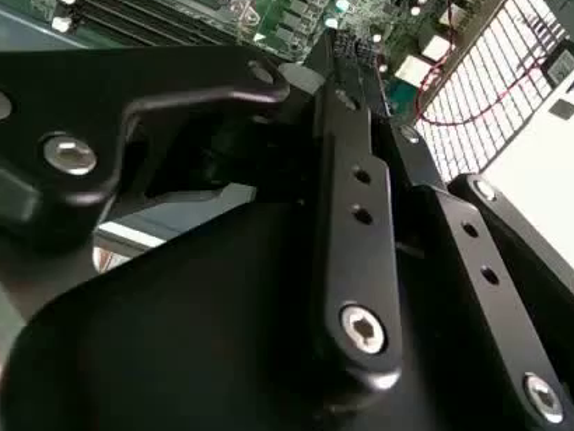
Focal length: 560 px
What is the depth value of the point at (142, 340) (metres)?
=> 0.064
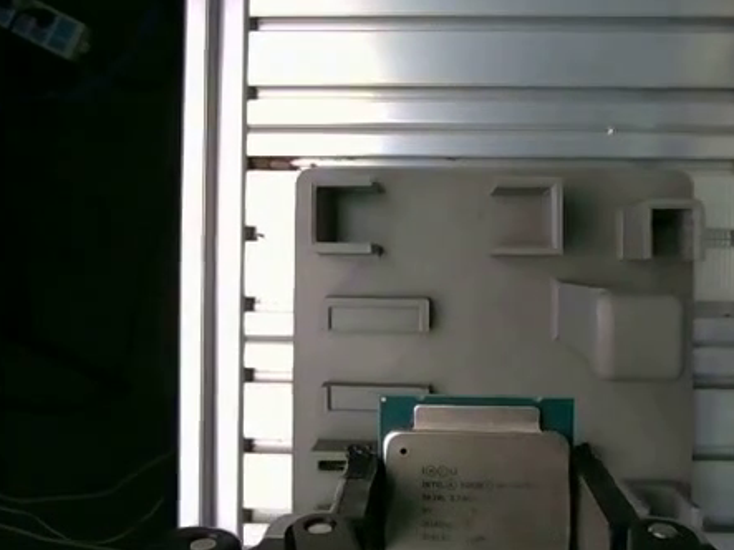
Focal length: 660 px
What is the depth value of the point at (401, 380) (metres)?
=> 0.361
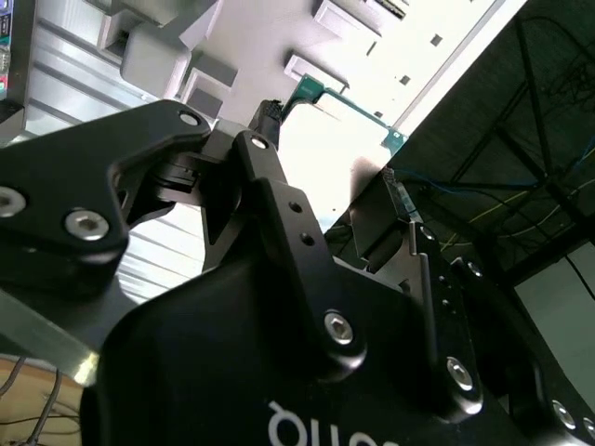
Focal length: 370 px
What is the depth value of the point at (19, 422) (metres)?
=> 1.089
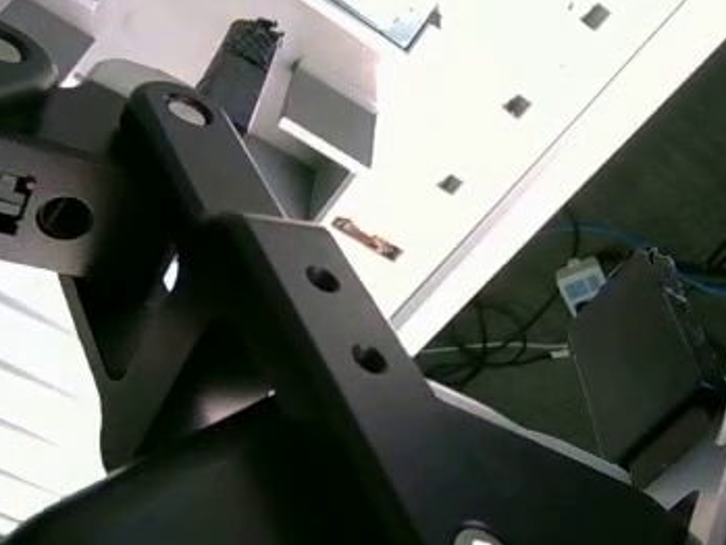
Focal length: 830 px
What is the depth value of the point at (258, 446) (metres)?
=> 0.078
